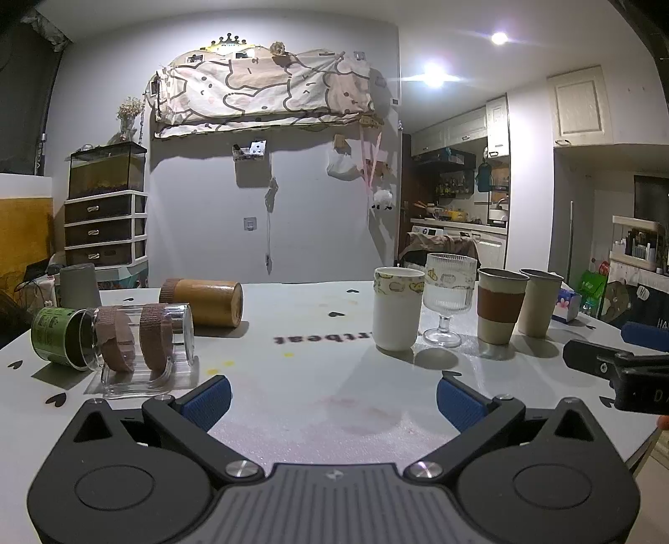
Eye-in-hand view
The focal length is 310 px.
Would you say point (361, 453) lies more than 50cm from where the camera is?
[A] No [B] Yes
[A]
Can you tell how far point (440, 345) is from the camera?
[A] 42cm [B] 20cm
[A]
what is distance of point (395, 175) to the camera
[A] 133cm [B] 74cm
[A]
What distance is point (388, 364) from the camera at?
[A] 56cm [B] 37cm [C] 85cm [D] 24cm
[B]
Does point (231, 261) lie beyond 60cm of the camera?
[A] No [B] Yes
[B]
depth of point (419, 197)
[A] 350cm [B] 220cm
[A]
How far away does point (264, 116) sit from the point where this was shot?
[A] 62cm [B] 195cm [C] 345cm [D] 110cm
[D]
